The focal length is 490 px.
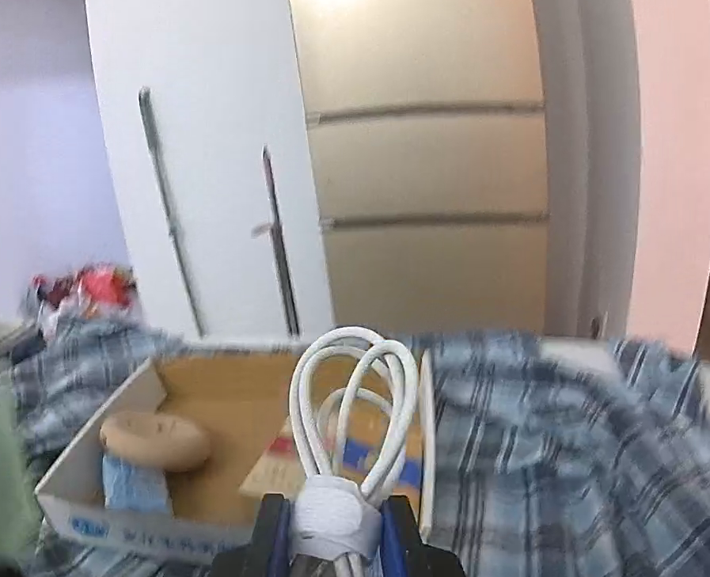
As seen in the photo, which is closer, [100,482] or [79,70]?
[100,482]

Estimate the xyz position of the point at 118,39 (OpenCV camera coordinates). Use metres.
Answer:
(-0.850, -0.988, 1.510)

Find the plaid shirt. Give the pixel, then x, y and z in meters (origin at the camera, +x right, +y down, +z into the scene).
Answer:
[608,489], at (0.156, 0.113, 0.247)

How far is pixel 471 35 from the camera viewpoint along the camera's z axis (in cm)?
91.9

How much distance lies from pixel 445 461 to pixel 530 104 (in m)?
0.88

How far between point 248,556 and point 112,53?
1.96m

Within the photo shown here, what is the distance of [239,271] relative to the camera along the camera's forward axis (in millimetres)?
1773

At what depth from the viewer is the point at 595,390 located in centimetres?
29.6

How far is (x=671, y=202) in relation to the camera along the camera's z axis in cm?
101.3

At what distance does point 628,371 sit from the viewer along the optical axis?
0.38m

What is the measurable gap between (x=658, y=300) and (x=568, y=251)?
1.593ft

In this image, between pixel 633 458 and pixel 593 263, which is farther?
pixel 593 263

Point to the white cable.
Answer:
(339, 489)

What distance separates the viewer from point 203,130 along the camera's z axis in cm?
160.3

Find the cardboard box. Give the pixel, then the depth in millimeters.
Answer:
[204, 410], 384 millimeters

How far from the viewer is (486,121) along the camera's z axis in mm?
979

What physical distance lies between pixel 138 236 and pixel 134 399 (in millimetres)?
1607

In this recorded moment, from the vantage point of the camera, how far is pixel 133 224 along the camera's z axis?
70.00 inches

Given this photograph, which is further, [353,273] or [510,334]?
[353,273]

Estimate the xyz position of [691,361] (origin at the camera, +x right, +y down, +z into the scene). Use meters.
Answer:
(0.288, 0.046, 0.340)
